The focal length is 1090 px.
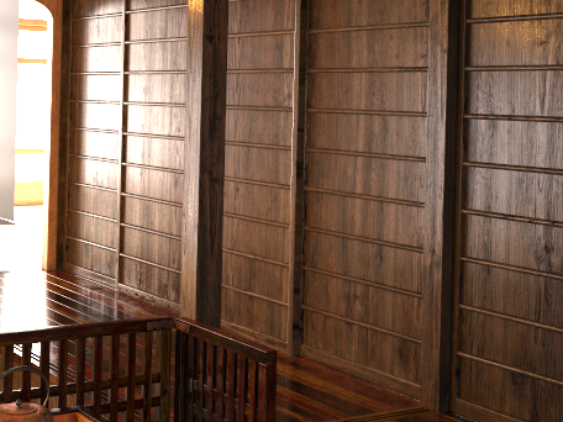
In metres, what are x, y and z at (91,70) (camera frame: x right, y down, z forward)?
(-1.29, -0.95, 7.35)

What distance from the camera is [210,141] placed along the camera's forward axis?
384 centimetres

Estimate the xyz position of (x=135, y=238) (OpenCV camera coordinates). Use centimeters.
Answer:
(-91, 17, 680)

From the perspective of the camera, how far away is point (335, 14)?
16.9ft

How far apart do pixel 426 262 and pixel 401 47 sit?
94cm

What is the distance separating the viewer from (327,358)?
527cm

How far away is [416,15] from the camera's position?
468 centimetres

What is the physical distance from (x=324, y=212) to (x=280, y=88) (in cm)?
68

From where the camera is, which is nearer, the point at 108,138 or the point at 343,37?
the point at 343,37

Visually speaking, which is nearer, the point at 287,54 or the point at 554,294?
the point at 554,294

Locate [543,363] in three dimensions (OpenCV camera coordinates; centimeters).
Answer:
(97, 56, 421)

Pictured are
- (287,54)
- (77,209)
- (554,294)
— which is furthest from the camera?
(77,209)

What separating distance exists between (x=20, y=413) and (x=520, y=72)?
7.55ft

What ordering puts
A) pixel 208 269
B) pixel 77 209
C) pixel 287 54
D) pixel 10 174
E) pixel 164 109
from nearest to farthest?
pixel 208 269 → pixel 287 54 → pixel 164 109 → pixel 77 209 → pixel 10 174

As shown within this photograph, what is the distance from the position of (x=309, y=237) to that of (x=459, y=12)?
1.45 metres

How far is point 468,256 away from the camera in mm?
4504

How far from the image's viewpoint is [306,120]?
5.34 m

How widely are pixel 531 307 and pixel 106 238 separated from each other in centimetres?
365

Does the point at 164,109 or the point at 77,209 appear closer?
the point at 164,109

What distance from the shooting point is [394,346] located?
4.90 metres

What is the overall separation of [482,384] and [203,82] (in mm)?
1696

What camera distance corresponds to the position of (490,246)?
14.4ft

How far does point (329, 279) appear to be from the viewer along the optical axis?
208 inches
